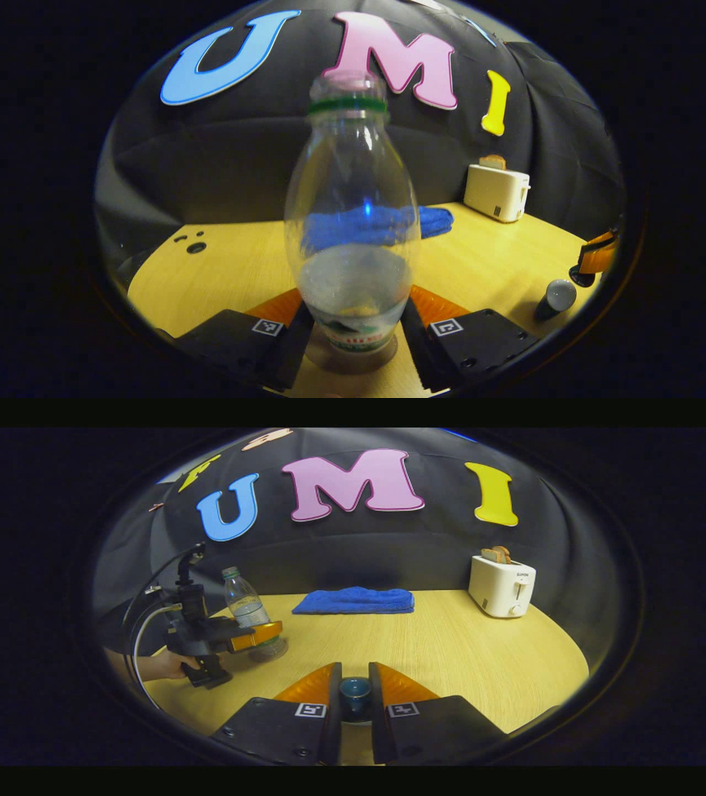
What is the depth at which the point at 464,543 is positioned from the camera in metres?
0.36

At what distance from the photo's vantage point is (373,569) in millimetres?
481

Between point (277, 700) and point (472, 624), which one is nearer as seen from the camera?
point (277, 700)

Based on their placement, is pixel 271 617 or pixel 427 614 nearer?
pixel 427 614

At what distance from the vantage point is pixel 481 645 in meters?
0.25

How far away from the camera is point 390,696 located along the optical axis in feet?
0.28

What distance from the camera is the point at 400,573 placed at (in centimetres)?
47.6

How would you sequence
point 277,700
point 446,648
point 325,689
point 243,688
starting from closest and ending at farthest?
1. point 277,700
2. point 325,689
3. point 243,688
4. point 446,648

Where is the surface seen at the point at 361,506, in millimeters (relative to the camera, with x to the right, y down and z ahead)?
(21, -301, 348)

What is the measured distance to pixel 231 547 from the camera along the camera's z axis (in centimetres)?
46.6

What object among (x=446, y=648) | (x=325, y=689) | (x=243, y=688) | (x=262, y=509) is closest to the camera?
(x=325, y=689)

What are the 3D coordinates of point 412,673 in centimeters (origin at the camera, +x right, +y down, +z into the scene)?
(9.4, 11.3, 24.0)

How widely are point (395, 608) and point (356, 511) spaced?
0.31 meters

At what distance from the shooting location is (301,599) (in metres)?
0.56

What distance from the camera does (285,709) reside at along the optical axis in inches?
2.45

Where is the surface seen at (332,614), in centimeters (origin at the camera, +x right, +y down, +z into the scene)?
(-5.6, 1.4, 45.2)

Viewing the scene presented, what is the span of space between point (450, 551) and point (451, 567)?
2.41 inches

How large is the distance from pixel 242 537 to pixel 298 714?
64.0cm

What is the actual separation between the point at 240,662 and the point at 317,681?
11.54 inches

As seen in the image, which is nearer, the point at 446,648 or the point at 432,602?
the point at 446,648

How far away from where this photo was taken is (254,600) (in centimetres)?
24.2

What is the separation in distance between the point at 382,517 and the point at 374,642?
0.35m

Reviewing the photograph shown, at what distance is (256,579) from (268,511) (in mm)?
312
